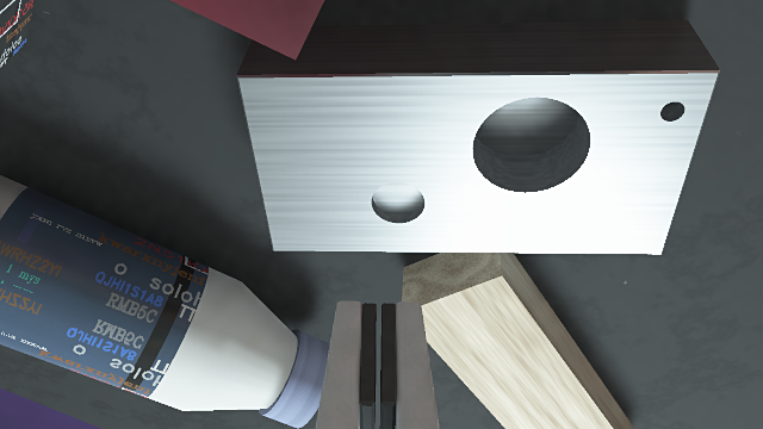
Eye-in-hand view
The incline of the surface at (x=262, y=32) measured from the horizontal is 0 deg.
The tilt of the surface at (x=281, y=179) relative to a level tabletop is 0 deg.
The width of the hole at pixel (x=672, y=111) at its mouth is 0.5 cm.
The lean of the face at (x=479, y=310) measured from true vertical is 90 deg.
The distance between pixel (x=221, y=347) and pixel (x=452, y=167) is 8.9 cm.
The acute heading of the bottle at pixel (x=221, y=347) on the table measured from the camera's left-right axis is 32 deg.
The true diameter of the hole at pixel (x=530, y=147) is 2.7 cm.
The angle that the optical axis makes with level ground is 49 deg.
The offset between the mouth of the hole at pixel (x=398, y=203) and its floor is 0.3 cm.
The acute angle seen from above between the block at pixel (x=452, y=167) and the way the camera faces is 84 deg.
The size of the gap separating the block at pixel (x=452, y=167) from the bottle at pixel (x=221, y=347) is 3.0 cm.
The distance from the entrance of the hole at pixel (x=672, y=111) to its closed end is 0.6 cm.
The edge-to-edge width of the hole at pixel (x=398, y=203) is 1.4 cm.
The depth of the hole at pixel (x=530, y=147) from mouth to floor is 1.5 cm.
